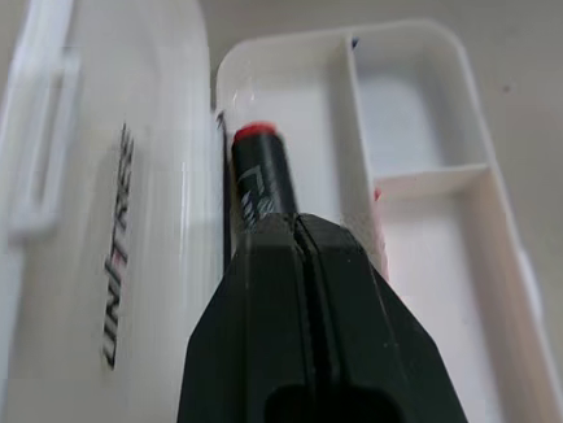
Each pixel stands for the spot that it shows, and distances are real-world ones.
<question>What's the spatial distance between pixel (261,42) and pixel (339,69)? Reply in plain English.</question>
<answer>Looks like 0.030 meters.</answer>
<question>Any idea how far pixel (283,315) is from pixel (222,59)? Reply in plain English.</question>
<answer>They're about 0.152 meters apart.</answer>
<question>Along the viewing direction, how far away is pixel (261,42)? Reply in plain English.</question>
<answer>Maybe 0.186 meters.</answer>
<question>Checking: how far is pixel (339,69) from my camera right now? Reply in plain English.</question>
<answer>It's about 0.184 meters away.</answer>
<question>distance from camera to pixel (222,59)? Reply in plain English.</question>
<answer>Approximately 0.196 meters.</answer>
<question>What is the depth value of pixel (450,144)? Reply in plain English.</question>
<answer>0.168 meters from the camera.</answer>
<question>Which is at a greater distance from the camera, pixel (418,96) or pixel (283,315)? Reply in plain English.</question>
<answer>Pixel (418,96), it's more distant.</answer>
<question>What's the depth of pixel (190,218) in this frame? Reply in plain English.</question>
<answer>It's 0.163 meters away.</answer>
